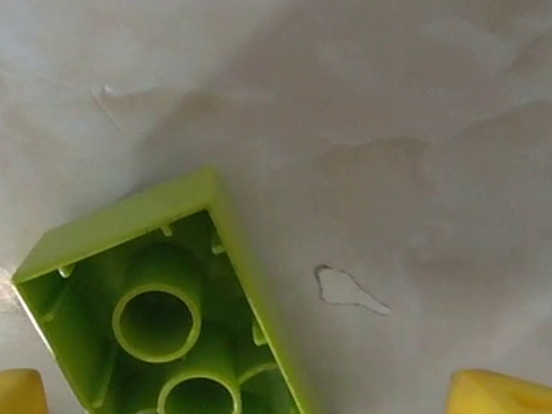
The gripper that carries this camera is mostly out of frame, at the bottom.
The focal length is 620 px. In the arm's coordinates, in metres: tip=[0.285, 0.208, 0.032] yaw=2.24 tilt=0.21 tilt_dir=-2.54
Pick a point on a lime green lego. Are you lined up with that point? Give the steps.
Lime green lego: pixel (196, 381)
Where the gripper would land: (246, 362)
Offset right in the picture: about -0.009 m
Offset up in the picture: about -0.007 m
Picture right, in the arm's axes = (cos(yaw), sin(yaw)) = (cos(2.24), sin(2.24)) = (-0.620, 0.784)
Picture up, in the arm's axes = (-sin(yaw), cos(yaw)) = (-0.784, -0.620)
Move = offset right * picture right + offset up * picture up = -0.009 * (-0.620, 0.784) + (-0.007) * (-0.784, -0.620) = (0.011, -0.003) m
Target = tip + move = (0.285, 0.208) + (0.011, -0.003) = (0.296, 0.205) m
Length of the move = sqrt(0.011^2 + (-0.003)^2) = 0.011 m
Lined up (within 0.02 m)? 0.011 < 0.02, so yes
